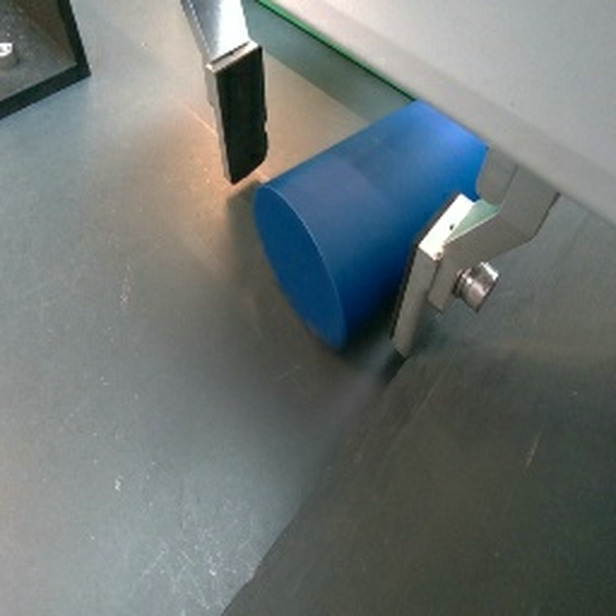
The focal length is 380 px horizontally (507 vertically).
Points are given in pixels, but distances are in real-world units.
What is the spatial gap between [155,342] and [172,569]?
0.187 feet

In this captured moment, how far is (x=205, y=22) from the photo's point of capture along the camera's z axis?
14.2 centimetres

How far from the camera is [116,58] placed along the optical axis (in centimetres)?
21.8

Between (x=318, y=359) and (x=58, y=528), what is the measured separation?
0.09m

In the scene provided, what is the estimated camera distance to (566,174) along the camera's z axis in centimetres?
6.1

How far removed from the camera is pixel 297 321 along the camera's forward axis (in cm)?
14.2

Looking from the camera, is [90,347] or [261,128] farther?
[261,128]

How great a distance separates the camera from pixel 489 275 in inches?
4.19

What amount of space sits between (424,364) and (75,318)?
123mm

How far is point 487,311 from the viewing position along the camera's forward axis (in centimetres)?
12.1

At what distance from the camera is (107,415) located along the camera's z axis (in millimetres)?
120

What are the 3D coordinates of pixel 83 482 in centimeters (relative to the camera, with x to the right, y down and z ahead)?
(-6.5, 3.9, 11.0)

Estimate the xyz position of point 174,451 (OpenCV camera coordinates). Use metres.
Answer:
(-0.039, 0.033, 0.116)

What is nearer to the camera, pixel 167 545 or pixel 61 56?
pixel 167 545

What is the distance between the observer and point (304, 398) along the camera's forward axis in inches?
5.02

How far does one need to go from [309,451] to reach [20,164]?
0.17 metres

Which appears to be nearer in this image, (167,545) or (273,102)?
(167,545)

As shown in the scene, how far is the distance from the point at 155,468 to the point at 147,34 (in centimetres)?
21.0

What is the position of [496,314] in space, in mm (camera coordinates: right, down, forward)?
(61, 1, 116)

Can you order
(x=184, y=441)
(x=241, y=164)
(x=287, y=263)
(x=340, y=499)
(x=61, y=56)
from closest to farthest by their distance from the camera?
(x=340, y=499)
(x=184, y=441)
(x=287, y=263)
(x=241, y=164)
(x=61, y=56)

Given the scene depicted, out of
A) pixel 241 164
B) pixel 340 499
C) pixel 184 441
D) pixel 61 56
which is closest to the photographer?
pixel 340 499

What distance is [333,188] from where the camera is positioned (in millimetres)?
131

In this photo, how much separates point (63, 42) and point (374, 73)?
0.17 meters
